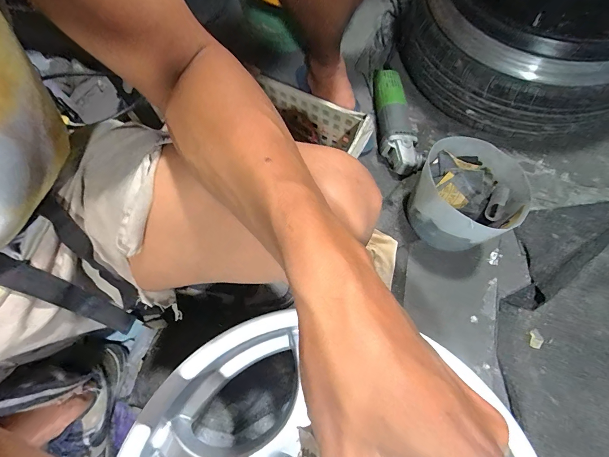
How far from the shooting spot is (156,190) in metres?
0.29

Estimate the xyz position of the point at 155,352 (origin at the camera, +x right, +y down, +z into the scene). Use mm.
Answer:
(-280, 233, 606)

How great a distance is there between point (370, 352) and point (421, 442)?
0.04 meters

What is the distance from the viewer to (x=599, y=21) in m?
0.51

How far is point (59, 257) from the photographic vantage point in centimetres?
32.0

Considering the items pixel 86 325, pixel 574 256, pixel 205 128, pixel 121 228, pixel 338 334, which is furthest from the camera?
pixel 574 256

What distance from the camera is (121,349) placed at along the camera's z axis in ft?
1.99

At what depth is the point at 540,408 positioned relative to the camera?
20.23 inches

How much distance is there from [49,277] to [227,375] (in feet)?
0.77

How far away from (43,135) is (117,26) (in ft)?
0.34

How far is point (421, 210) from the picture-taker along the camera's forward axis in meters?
0.56

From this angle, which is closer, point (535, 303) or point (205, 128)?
point (205, 128)

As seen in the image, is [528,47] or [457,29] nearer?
[528,47]

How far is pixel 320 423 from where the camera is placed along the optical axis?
0.13m

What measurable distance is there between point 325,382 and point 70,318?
337mm

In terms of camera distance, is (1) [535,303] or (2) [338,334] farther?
(1) [535,303]

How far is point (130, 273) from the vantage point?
35.2 centimetres

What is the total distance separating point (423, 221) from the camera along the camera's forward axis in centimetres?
57.7

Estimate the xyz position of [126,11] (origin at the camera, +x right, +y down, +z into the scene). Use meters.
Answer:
(-0.112, -0.137, 0.206)

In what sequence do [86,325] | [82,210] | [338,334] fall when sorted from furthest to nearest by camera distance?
[86,325] → [82,210] → [338,334]

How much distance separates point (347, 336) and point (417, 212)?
1.614ft

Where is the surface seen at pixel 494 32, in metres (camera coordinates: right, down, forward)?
(0.329, -0.339, 0.559)
